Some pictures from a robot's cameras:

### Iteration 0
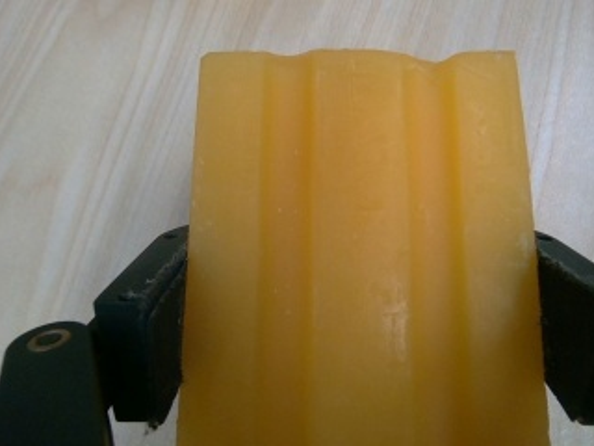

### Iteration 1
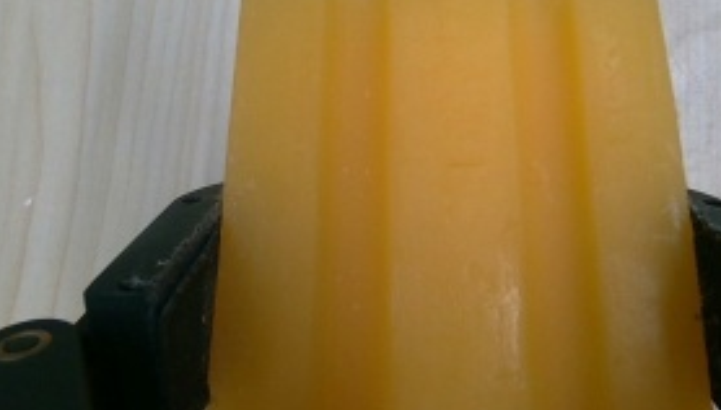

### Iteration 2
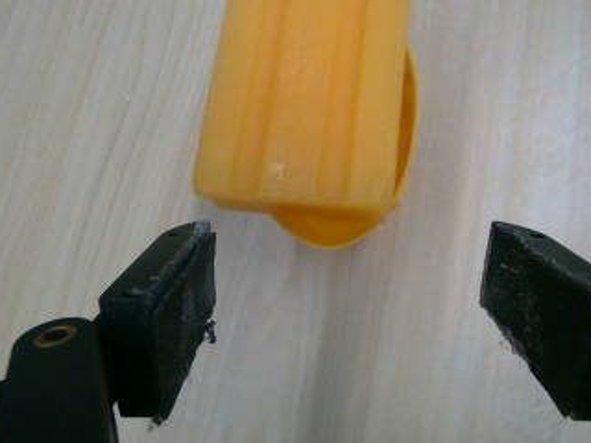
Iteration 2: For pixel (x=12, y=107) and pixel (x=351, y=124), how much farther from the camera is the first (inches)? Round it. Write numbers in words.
six inches
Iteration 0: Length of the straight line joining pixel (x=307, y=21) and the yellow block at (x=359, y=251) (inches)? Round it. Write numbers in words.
four inches
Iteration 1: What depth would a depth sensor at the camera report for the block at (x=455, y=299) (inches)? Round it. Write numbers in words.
three inches
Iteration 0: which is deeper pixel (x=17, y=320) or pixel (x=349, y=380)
pixel (x=17, y=320)
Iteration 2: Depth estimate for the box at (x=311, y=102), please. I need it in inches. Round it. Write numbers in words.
five inches
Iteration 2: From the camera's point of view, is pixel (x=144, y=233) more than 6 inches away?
yep
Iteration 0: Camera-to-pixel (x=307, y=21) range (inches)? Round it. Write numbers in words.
six inches
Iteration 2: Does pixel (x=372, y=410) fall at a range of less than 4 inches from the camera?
nope
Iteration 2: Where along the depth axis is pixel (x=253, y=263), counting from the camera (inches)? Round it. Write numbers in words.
nine inches
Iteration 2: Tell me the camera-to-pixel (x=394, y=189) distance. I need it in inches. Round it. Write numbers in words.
six inches
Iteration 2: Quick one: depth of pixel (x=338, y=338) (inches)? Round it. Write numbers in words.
eight inches
